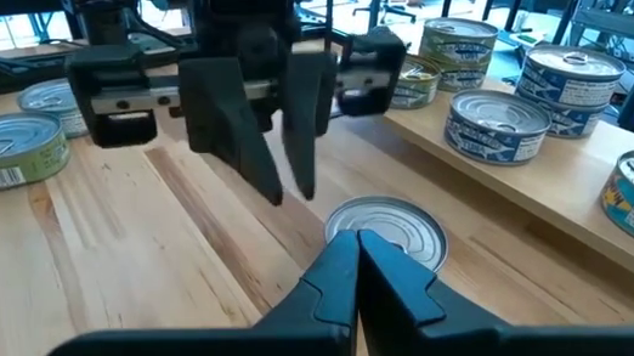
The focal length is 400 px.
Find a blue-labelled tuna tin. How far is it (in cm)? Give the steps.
Position in the image: (498, 124)
Edges: (449, 115), (542, 140)
Apparent span = sqrt((542 - 449)^2 + (140 - 115)^2) = 96 px
Physical span ≈ 7.7 cm
Distance from the camera = focal length * physical span / apparent span = 400 * 7.7 / 96 = 32.1 cm
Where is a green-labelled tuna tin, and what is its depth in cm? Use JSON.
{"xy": [9, 152], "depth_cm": 33.1}
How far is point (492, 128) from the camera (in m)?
0.322
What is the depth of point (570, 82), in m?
0.352
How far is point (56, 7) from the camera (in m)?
0.795
